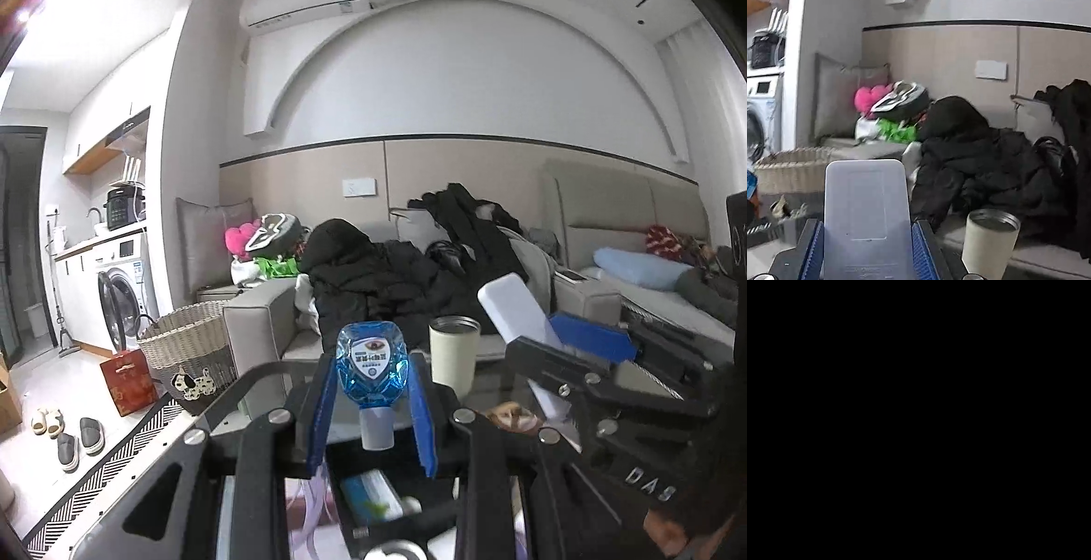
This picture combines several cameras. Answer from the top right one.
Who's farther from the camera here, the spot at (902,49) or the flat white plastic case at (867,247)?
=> spot at (902,49)
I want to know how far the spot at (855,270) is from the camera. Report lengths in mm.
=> 104
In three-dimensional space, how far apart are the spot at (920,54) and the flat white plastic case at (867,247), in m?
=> 1.610
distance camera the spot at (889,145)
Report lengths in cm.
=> 118.2
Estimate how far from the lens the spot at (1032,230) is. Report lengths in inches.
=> 29.9
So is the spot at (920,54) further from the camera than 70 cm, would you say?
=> yes
